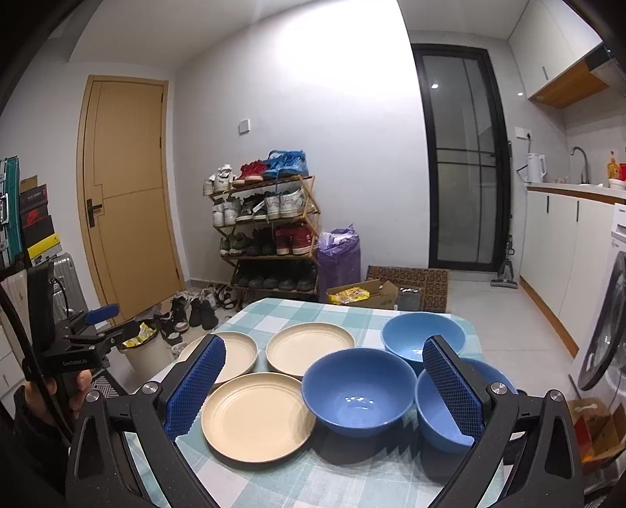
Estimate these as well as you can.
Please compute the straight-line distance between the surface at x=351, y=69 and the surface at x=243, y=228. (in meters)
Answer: 1.31 m
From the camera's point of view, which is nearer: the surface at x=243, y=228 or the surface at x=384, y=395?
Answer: the surface at x=384, y=395
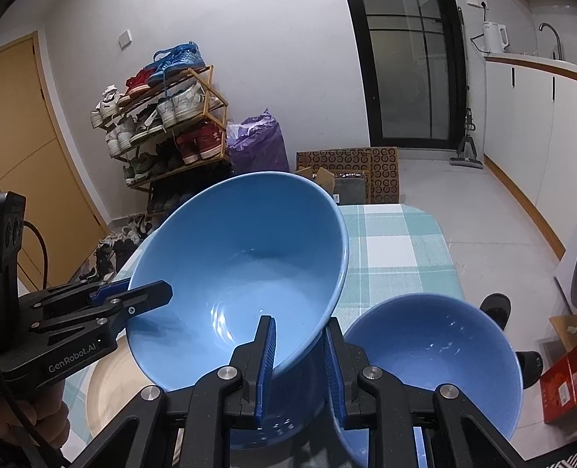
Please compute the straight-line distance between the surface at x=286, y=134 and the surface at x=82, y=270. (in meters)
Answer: 1.82 m
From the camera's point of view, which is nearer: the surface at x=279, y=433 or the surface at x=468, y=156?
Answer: the surface at x=279, y=433
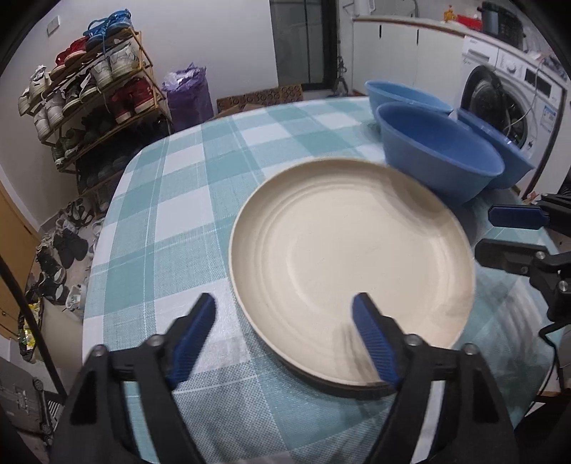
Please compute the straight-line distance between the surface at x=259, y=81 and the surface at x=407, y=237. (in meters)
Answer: 1.22 m
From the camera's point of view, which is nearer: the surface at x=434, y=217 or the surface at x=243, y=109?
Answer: the surface at x=434, y=217
